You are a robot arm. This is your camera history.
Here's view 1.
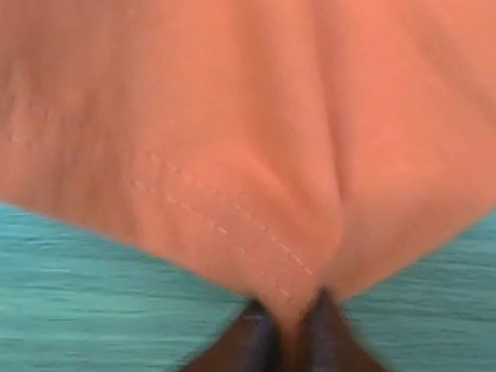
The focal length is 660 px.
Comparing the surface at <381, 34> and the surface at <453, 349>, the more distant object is the surface at <453, 349>.
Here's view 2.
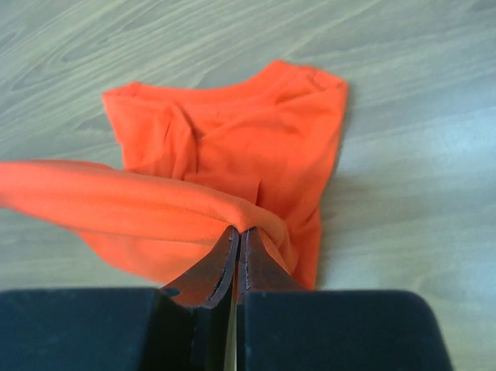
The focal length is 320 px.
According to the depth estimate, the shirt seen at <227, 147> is 0.305 meters from the camera.
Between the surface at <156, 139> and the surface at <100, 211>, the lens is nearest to the surface at <100, 211>.
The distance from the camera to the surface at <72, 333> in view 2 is 0.031 meters.
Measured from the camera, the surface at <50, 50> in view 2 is 0.433 meters away.
